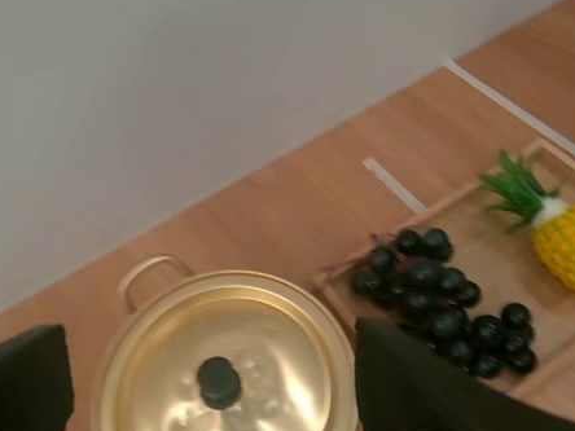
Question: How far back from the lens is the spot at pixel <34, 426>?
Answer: Around 0.099 meters.

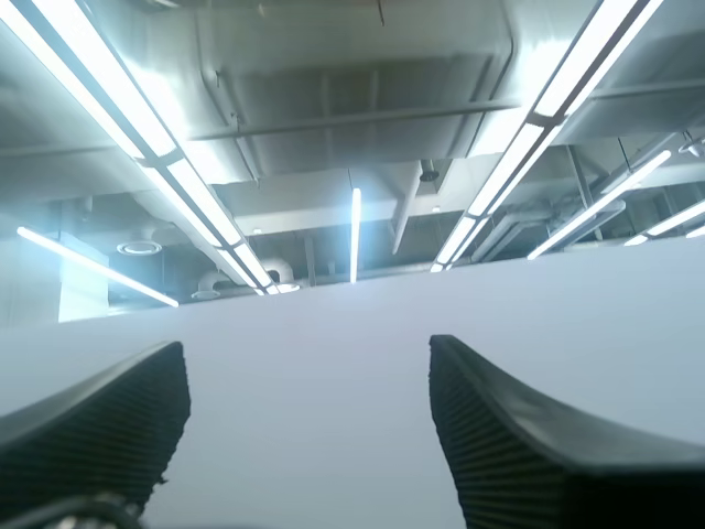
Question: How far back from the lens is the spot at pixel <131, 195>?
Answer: Around 3.056 meters.

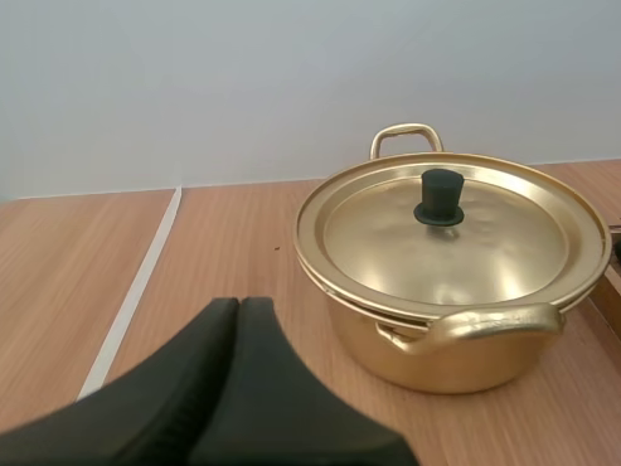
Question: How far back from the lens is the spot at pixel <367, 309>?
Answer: Around 0.234 meters.

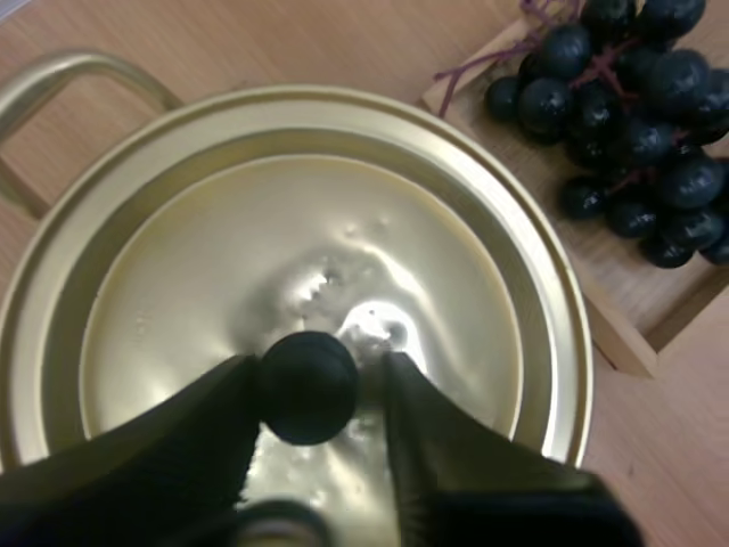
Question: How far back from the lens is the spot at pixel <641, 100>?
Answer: Around 0.162 meters.

